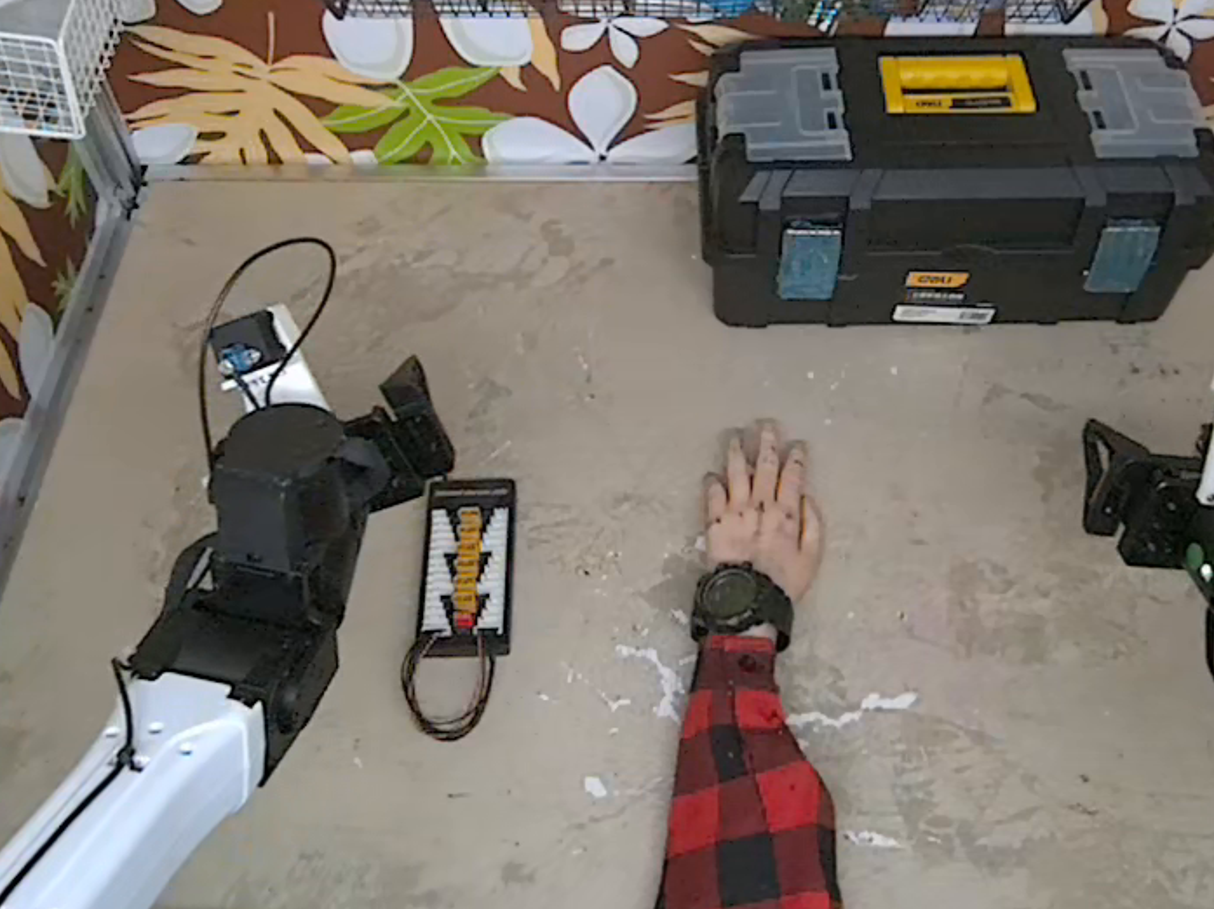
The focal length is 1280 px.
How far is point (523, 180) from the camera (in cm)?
125.2
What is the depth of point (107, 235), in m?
1.249
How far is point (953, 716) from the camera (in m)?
0.902
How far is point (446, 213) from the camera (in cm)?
120.7
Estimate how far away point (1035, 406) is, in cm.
106.2
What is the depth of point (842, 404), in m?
1.069
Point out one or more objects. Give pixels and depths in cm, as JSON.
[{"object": "black deli toolbox", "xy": [845, 181], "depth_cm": 98.7}]
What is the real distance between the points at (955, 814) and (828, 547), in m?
0.209
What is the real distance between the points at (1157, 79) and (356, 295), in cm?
71.3
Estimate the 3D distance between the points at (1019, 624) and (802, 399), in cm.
24.8
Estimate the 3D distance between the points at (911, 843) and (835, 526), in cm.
23.9
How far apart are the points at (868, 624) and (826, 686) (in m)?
0.060
